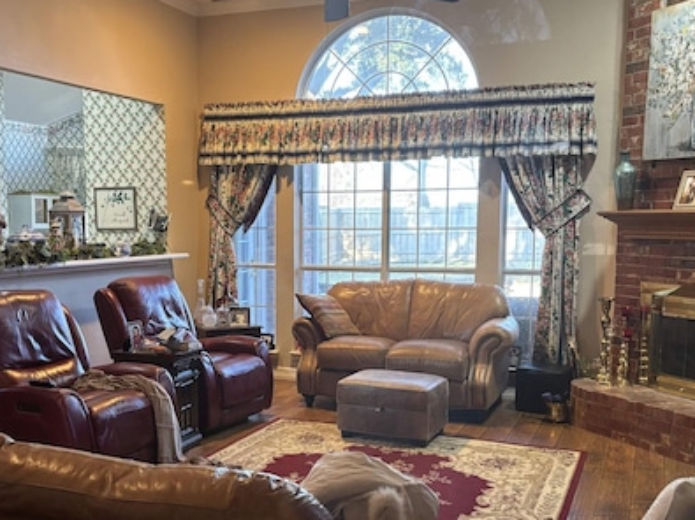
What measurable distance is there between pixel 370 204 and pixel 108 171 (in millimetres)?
2386

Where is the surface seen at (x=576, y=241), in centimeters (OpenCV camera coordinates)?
(173, -13, 621)

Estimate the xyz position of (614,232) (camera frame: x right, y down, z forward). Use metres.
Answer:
(2.01, -0.20, 6.18)

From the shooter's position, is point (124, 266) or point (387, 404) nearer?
point (387, 404)

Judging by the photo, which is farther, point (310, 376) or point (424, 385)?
point (310, 376)

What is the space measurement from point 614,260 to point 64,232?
4080mm

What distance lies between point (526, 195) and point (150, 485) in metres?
5.13

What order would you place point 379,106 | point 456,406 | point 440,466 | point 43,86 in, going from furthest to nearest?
point 43,86
point 379,106
point 456,406
point 440,466

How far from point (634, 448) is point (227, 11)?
4.99 metres

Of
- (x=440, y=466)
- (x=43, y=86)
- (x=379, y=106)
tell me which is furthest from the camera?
(x=43, y=86)

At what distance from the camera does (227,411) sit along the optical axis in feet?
17.3

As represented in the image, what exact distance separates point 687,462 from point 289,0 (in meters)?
4.81

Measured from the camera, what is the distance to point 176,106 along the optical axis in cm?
711

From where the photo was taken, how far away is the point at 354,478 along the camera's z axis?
1.86 m

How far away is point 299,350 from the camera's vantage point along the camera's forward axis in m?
6.49

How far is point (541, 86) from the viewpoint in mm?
6231

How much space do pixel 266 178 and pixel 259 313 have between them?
1.31 meters

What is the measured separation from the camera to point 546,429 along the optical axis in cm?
558

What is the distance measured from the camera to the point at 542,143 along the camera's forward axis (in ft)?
20.3

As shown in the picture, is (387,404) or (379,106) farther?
(379,106)

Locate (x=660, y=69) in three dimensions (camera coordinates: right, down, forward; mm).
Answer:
(2131, -1296, 5704)

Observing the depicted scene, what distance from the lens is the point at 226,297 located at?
7192 millimetres

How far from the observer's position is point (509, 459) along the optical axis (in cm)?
482
